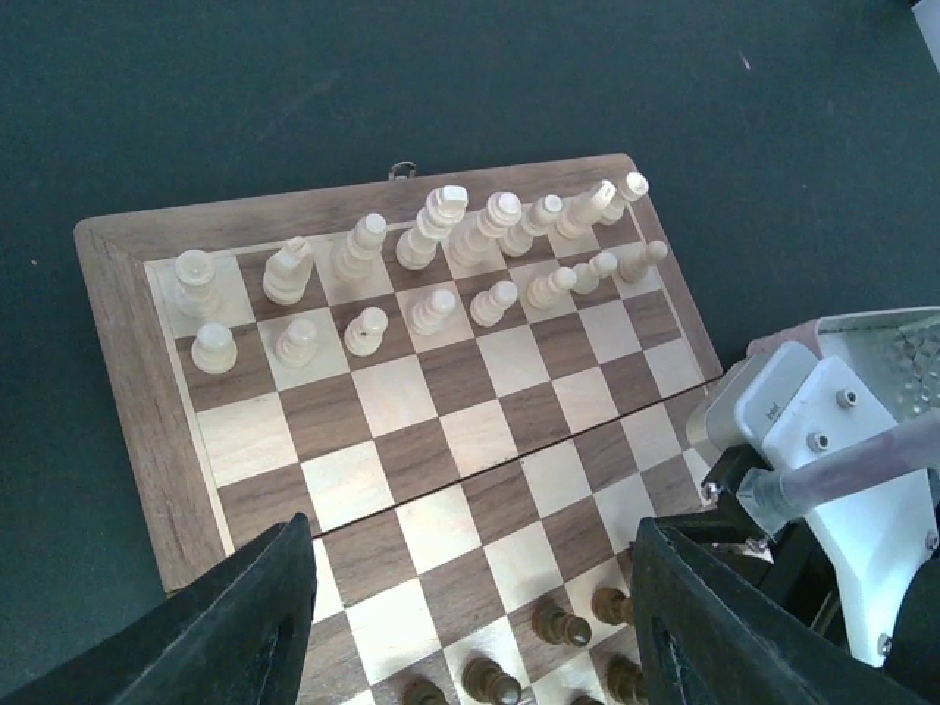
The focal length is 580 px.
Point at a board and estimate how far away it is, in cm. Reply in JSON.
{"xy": [341, 439], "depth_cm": 23.2}
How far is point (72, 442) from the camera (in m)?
0.217
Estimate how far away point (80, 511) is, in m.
0.212
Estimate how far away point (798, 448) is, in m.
0.150
